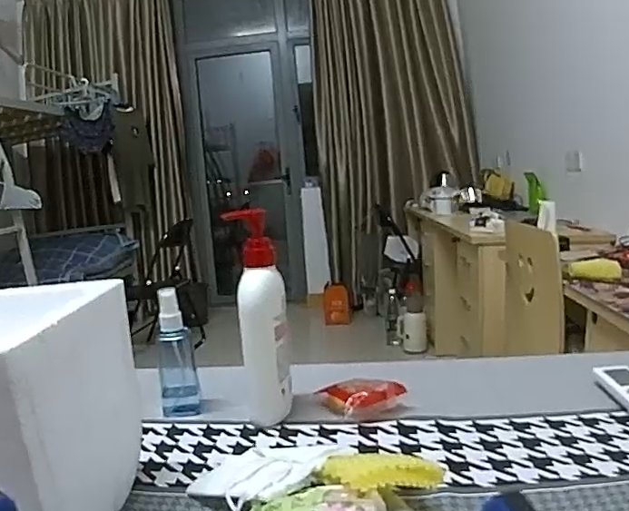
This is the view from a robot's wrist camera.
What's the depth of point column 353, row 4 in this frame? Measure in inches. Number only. 148.1
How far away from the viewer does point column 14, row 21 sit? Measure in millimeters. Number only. 3802
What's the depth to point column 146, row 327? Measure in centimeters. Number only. 353.5
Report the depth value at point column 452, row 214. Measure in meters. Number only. 2.796
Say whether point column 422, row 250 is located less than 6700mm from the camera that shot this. yes
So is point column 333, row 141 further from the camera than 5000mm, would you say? no
